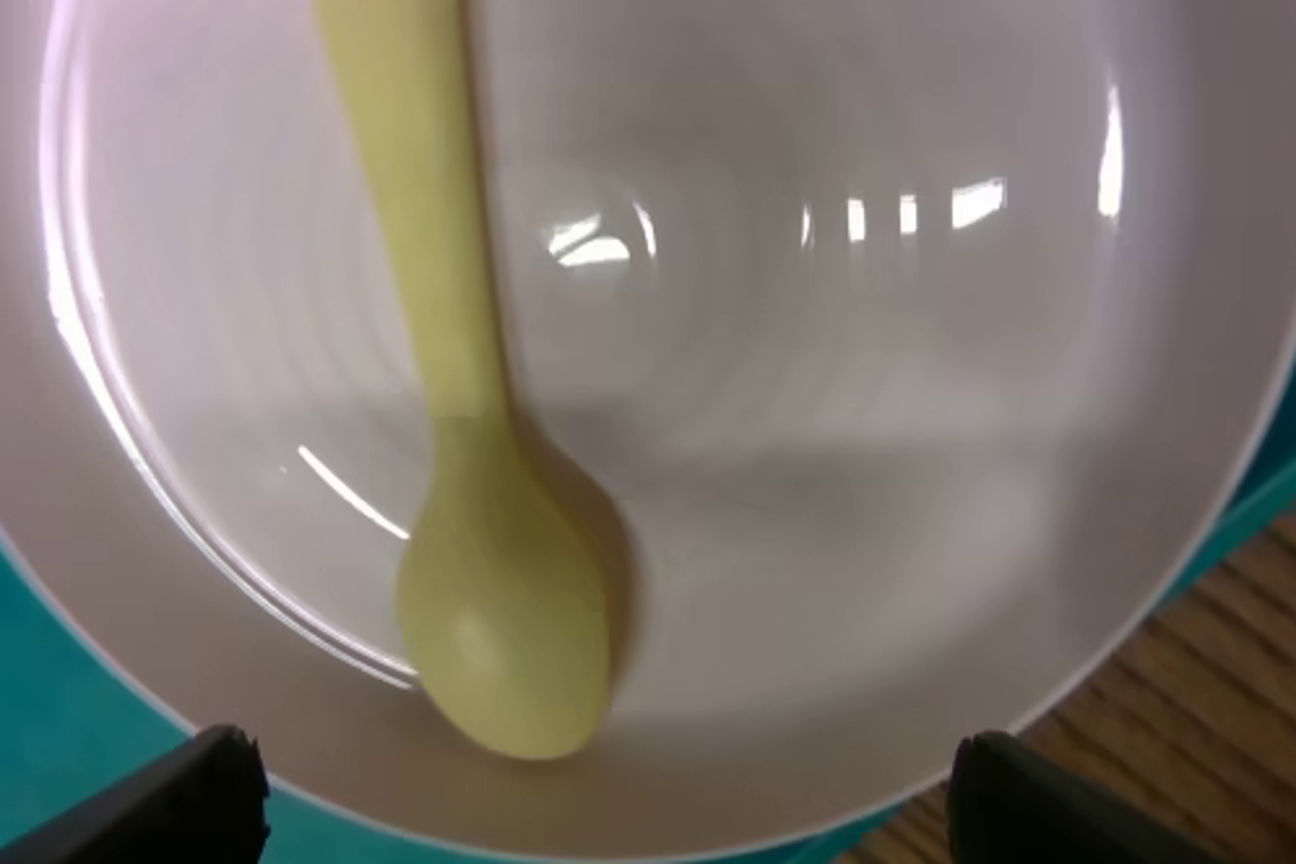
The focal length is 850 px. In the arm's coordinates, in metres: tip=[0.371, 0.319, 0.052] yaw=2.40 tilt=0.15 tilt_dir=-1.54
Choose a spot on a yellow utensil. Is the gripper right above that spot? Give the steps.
Yellow utensil: pixel (498, 573)
Going straight down, the gripper lands at: (634, 583)
Gap right in the picture: about -0.021 m
Gap up in the picture: about 0.004 m
Picture right, in the arm's axes = (cos(yaw), sin(yaw)) = (cos(2.40), sin(2.40)) = (-0.737, 0.675)
Picture up, in the arm's axes = (-sin(yaw), cos(yaw)) = (-0.675, -0.737)
Move = gap right * picture right + gap up * picture up = -0.021 * (-0.737, 0.675) + 0.004 * (-0.675, -0.737) = (0.013, -0.017) m
Target = tip + move = (0.371, 0.319) + (0.013, -0.017) = (0.384, 0.302) m
Length of the move = sqrt(0.013^2 + (-0.017)^2) = 0.021 m
Lined up (within 0.02 m)? 0.021 >= 0.02, so no
